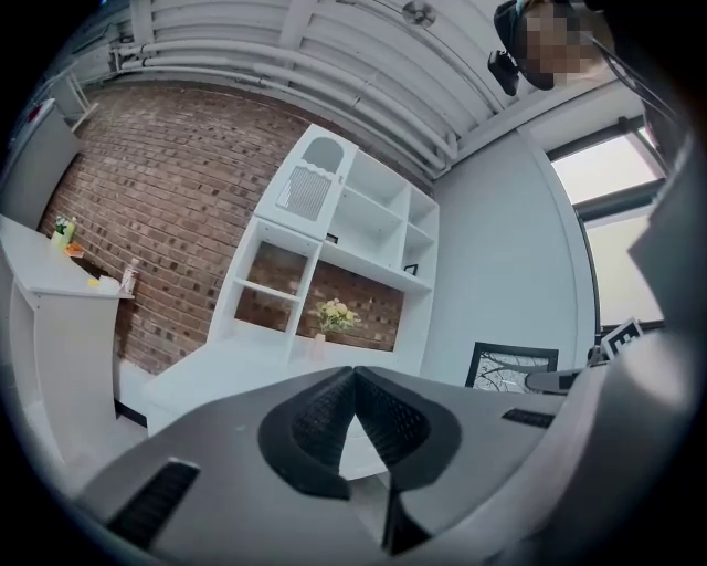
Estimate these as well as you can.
### distance camera the surface at (x=405, y=229)
Use inches. Roughly is fine.
35

### Is the surface at (x=402, y=202) or is the surface at (x=254, y=264) the farther one from the camera?
surface at (x=402, y=202)

### So how far away from us is the surface at (x=380, y=224) in this picture? Use inches. Roughly is fine.
38

